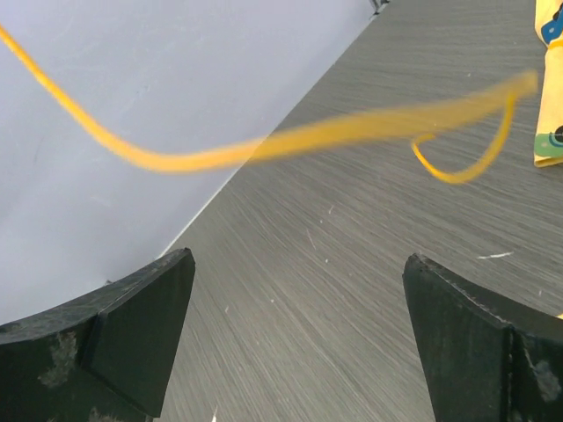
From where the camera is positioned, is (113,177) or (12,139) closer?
(12,139)

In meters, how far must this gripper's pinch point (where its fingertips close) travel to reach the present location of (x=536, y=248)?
0.21

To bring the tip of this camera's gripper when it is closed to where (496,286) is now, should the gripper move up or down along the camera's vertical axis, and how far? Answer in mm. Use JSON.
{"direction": "down", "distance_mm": 35}

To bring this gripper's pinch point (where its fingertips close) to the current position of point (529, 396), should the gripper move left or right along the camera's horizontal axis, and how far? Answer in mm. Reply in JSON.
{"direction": "right", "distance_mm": 39}

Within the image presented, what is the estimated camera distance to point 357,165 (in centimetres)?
44.3

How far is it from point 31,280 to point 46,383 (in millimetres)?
689

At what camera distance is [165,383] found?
0.13 m

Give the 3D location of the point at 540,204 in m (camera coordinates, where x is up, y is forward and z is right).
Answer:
(0.005, 0.277, 0.198)

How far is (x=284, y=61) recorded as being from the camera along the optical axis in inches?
26.94

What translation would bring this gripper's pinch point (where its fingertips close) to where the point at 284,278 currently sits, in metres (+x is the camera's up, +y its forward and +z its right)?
(-0.053, 0.266, -0.002)

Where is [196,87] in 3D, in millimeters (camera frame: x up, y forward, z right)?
(204, 640, -139)

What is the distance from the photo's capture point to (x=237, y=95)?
2.207ft

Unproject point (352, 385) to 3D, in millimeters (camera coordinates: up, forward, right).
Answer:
(-137, 294, 56)

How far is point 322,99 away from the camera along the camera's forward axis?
58.9 cm

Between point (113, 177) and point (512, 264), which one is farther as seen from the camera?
point (113, 177)

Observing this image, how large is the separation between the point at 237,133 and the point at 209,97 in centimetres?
7.9

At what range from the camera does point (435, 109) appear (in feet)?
1.35

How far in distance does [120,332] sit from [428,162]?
347mm

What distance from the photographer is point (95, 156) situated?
61.5 centimetres

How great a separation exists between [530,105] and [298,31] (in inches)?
17.77

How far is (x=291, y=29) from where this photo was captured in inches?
26.34

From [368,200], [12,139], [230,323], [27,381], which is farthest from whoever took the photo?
[12,139]

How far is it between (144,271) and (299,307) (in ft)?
0.89

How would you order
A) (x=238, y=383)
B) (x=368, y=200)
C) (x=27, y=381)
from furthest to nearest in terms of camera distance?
1. (x=368, y=200)
2. (x=238, y=383)
3. (x=27, y=381)

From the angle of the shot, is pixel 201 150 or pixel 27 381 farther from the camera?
pixel 201 150

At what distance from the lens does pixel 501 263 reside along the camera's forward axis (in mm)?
271

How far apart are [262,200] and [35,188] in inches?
13.91
